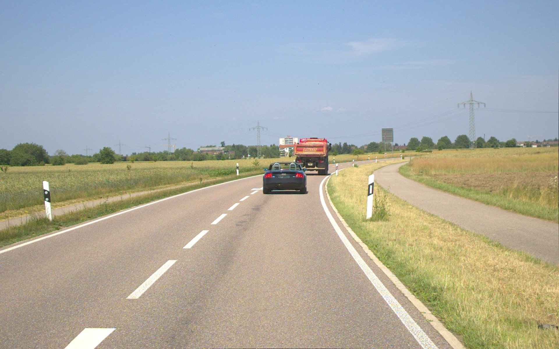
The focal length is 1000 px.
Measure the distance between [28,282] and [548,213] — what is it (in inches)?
761

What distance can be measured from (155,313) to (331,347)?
91.4 inches

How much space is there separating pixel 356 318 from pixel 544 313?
1793 millimetres

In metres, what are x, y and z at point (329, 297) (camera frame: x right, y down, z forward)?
(0.56, 1.38, 10.88)

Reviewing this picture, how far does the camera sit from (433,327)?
29.5ft

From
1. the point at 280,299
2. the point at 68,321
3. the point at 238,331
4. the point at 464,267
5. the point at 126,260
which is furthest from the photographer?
the point at 126,260

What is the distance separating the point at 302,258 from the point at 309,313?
5251 mm

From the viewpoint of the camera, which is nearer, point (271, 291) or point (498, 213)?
point (271, 291)

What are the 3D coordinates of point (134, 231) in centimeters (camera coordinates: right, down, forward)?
(-286, 120, 1994)

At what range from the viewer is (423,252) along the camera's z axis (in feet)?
48.7

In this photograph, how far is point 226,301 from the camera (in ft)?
34.4

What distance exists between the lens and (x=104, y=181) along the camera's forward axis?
2251 inches

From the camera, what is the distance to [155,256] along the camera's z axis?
15082mm

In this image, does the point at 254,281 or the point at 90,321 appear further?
the point at 254,281

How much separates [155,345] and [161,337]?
43cm

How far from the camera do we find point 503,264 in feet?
46.9

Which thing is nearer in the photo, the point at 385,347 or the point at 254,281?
the point at 385,347

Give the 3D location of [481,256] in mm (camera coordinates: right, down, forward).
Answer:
(3122, 1308, 15288)

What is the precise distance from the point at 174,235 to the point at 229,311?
9407 mm

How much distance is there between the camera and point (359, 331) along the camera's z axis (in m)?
8.73

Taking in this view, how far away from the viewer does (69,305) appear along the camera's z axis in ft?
33.5

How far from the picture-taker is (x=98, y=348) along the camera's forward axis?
7928 millimetres

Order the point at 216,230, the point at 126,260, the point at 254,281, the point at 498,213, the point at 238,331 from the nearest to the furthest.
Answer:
the point at 238,331, the point at 254,281, the point at 126,260, the point at 216,230, the point at 498,213
